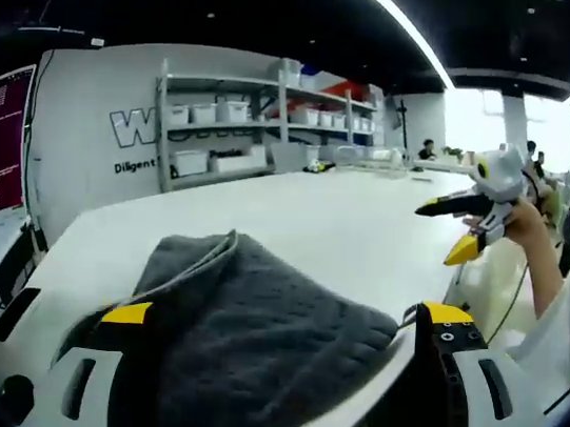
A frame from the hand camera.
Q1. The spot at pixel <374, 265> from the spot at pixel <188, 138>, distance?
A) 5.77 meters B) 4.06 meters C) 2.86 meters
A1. C

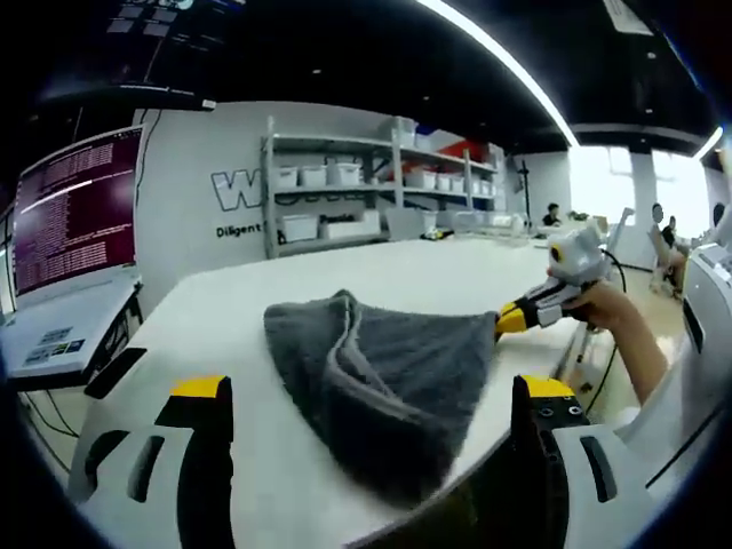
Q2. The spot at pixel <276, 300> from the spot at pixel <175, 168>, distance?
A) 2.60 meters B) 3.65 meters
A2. A

